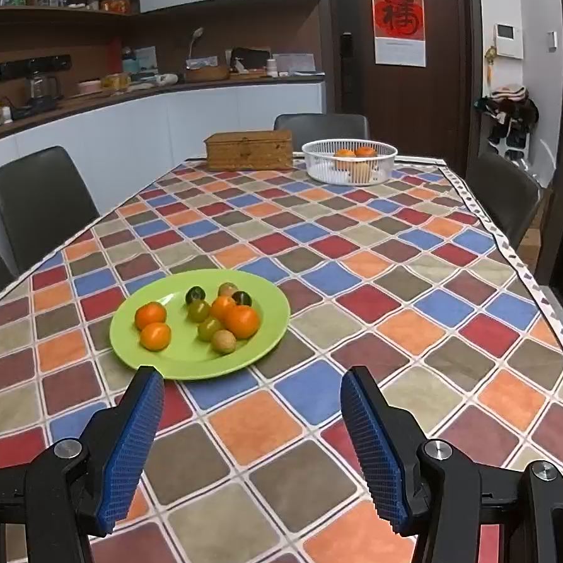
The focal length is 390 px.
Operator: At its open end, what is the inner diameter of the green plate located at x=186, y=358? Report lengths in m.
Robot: 0.194 m
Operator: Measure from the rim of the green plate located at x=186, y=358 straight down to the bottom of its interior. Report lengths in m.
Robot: 0.015 m
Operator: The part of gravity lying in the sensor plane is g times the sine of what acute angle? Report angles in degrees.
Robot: 59 degrees
